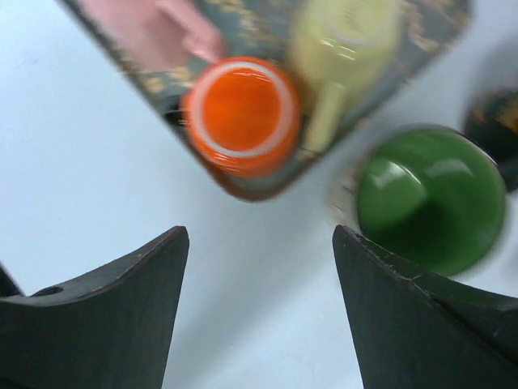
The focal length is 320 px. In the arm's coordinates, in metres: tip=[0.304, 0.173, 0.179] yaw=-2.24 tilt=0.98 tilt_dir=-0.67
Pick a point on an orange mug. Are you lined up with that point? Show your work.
Orange mug: pixel (241, 105)
Spot straight below the gripper: (263, 229)
Gap right in the picture ≈ -0.014 m
Gap up in the picture ≈ 0.091 m
Picture right, in the arm's axes = (cos(yaw), sin(yaw)) = (cos(-2.24), sin(-2.24)) = (-0.620, -0.784)
Picture up, in the arm's axes = (-sin(yaw), cos(yaw)) = (0.784, -0.620)
Move = gap right × picture right + gap up × picture up = -0.014 × (-0.620, -0.784) + 0.091 × (0.784, -0.620) = (0.080, -0.045) m
Goal = tip + move = (0.304, 0.173) + (0.080, -0.045) = (0.384, 0.128) m
Distance to move = √(0.080² + (-0.045)²) = 0.092 m
Lined up (within 0.02 m)? 0.092 ≥ 0.02, so no
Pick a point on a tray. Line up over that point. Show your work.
Tray: pixel (254, 26)
Spot straight below the gripper: (263, 229)
Gap right in the picture ≈ -0.008 m
Gap up in the picture ≈ 0.203 m
Picture right, in the arm's axes = (cos(yaw), sin(yaw)) = (cos(-2.24), sin(-2.24)) = (-0.620, -0.784)
Picture up, in the arm's axes = (-sin(yaw), cos(yaw)) = (0.784, -0.620)
Move = gap right × picture right + gap up × picture up = -0.008 × (-0.620, -0.784) + 0.203 × (0.784, -0.620) = (0.164, -0.120) m
Goal = tip + move = (0.304, 0.173) + (0.164, -0.120) = (0.468, 0.053) m
Distance to move = √(0.164² + (-0.120)²) = 0.203 m
Lined up before moving (within 0.02 m)? 0.203 ≥ 0.02, so no
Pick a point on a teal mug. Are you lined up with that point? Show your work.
Teal mug: pixel (425, 196)
Spot straight below the gripper: (263, 229)
Gap right in the picture ≈ 0.130 m
Gap up in the picture ≈ 0.025 m
Picture right, in the arm's axes = (cos(yaw), sin(yaw)) = (cos(-2.24), sin(-2.24)) = (-0.620, -0.784)
Picture up, in the arm's axes = (-sin(yaw), cos(yaw)) = (0.784, -0.620)
Move = gap right × picture right + gap up × picture up = 0.130 × (-0.620, -0.784) + 0.025 × (0.784, -0.620) = (-0.061, -0.117) m
Goal = tip + move = (0.304, 0.173) + (-0.061, -0.117) = (0.243, 0.056) m
Distance to move = √((-0.061)² + (-0.117)²) = 0.132 m
Lined up (within 0.02 m)? 0.132 ≥ 0.02, so no
